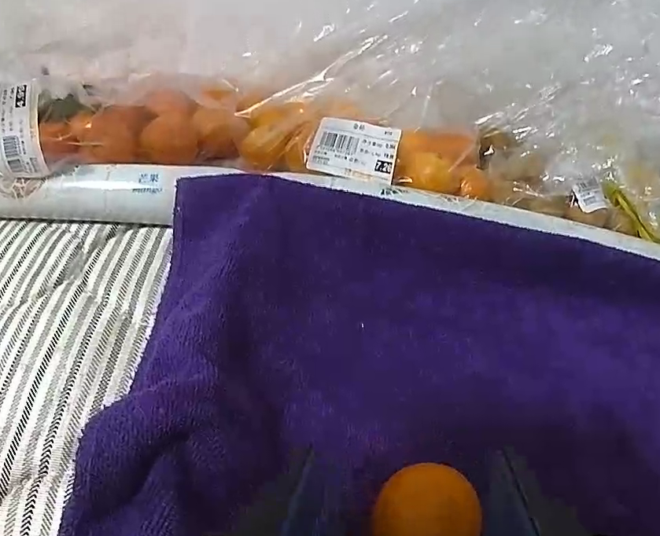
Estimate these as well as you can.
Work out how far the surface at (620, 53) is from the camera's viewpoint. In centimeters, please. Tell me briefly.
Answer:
The depth is 29.0 cm.
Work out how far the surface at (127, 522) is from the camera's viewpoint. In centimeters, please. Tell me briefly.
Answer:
The depth is 10.0 cm.
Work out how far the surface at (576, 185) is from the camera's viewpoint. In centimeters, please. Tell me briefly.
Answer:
The depth is 28.2 cm.
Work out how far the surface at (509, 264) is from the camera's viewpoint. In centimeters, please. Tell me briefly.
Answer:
The depth is 22.9 cm.
